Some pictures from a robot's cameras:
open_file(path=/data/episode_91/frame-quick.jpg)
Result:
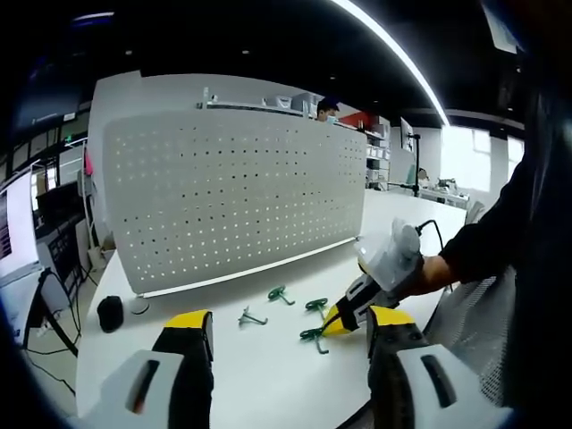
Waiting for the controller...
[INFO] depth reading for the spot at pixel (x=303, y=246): 51.9 cm.
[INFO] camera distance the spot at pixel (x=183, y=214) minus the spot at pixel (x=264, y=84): -230.6 cm.
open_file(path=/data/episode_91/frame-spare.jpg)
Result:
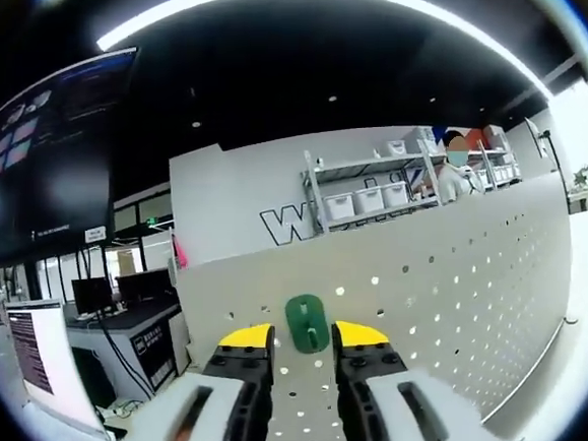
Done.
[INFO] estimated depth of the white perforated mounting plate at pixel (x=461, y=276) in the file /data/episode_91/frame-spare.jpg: 13.9 cm.
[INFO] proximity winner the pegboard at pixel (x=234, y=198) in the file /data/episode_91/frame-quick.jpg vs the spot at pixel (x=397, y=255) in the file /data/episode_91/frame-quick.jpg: The spot at pixel (x=397, y=255) in the file /data/episode_91/frame-quick.jpg.
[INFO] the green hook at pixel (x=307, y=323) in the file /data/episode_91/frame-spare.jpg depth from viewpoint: 12.9 cm.
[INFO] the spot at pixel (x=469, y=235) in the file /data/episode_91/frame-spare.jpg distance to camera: 14.3 cm.
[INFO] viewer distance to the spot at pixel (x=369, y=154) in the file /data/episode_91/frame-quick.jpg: 378.4 cm.
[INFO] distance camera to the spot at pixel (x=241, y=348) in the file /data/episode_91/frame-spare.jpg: 8.0 cm.
